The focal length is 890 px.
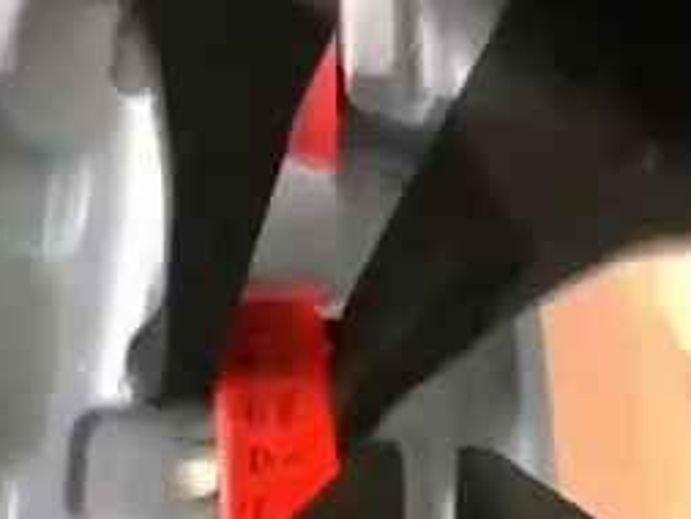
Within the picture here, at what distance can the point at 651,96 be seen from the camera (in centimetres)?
8.5

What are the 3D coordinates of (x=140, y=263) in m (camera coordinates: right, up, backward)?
(-0.030, -0.001, -0.128)

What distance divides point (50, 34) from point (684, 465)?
0.431 feet

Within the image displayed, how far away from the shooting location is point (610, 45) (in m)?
0.08

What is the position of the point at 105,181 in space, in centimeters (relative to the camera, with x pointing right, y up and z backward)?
(-3.6, 1.1, -13.2)

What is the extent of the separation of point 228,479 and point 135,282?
0.111ft

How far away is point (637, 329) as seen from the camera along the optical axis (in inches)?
6.63

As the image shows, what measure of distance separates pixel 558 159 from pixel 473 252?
0.02 meters

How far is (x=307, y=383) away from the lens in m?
0.11

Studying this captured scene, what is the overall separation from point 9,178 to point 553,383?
96mm

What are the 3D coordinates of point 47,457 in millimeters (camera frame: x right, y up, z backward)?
(-39, -26, -114)

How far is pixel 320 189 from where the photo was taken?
125mm

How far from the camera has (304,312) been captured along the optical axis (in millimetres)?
117

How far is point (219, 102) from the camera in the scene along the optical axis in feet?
0.31

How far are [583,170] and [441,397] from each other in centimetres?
5.9

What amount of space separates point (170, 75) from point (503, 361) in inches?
3.04

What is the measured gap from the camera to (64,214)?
0.13 meters

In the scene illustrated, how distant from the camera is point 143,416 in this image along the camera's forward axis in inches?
4.68
